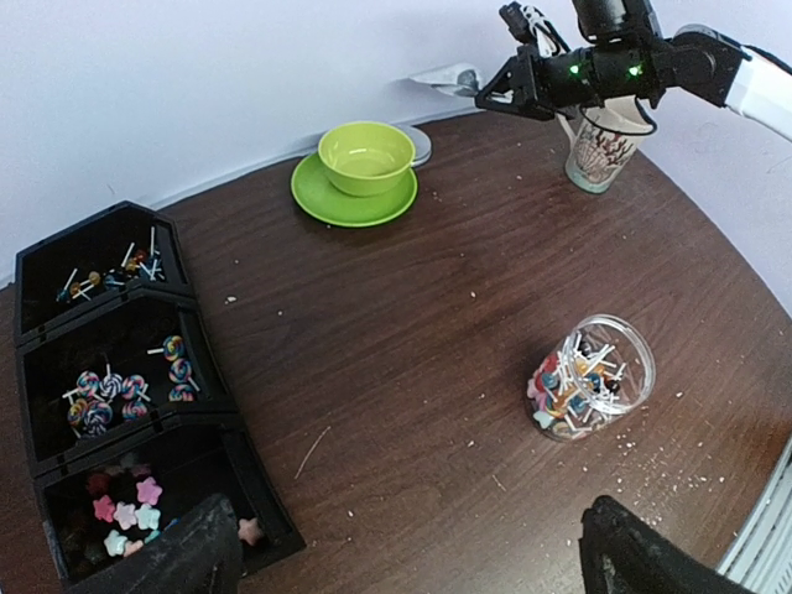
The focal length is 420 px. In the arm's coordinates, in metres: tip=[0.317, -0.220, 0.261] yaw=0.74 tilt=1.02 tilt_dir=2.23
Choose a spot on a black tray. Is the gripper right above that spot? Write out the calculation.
Black tray: at (94, 244)
Spot straight below the gripper: (372, 546)
Gap right in the image ≈ -0.315 m
Gap up in the image ≈ 0.245 m
Image right, in the arm's axes = (cos(yaw), sin(yaw)) = (cos(0.74), sin(0.74)) = (0.738, 0.674)
Image up, in the arm's axes = (-sin(yaw), cos(yaw)) = (-0.674, 0.738)
Move = gap right * image right + gap up * image up = -0.315 * (0.738, 0.674) + 0.245 * (-0.674, 0.738) = (-0.398, -0.032) m
Target = tip + move = (0.317, -0.220) + (-0.398, -0.032) = (-0.081, -0.252) m
Length of the move = sqrt((-0.398)^2 + (-0.032)^2) = 0.399 m
Lined up (within 0.02 m)? 0.399 >= 0.02, so no
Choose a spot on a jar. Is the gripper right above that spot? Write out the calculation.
Jar: at (600, 368)
Spot straight below the gripper: (372, 546)
Gap right in the image ≈ 0.197 m
Gap up in the image ≈ 0.143 m
Image right, in the arm's axes = (cos(yaw), sin(yaw)) = (cos(0.74), sin(0.74)) = (0.738, 0.674)
Image up, in the arm's axes = (-sin(yaw), cos(yaw)) = (-0.674, 0.738)
Move = gap right * image right + gap up * image up = 0.197 * (0.738, 0.674) + 0.143 * (-0.674, 0.738) = (0.049, 0.238) m
Target = tip + move = (0.317, -0.220) + (0.049, 0.238) = (0.366, 0.018) m
Length of the move = sqrt(0.049^2 + 0.238^2) = 0.243 m
Lined up (within 0.02 m)? 0.243 >= 0.02, so no
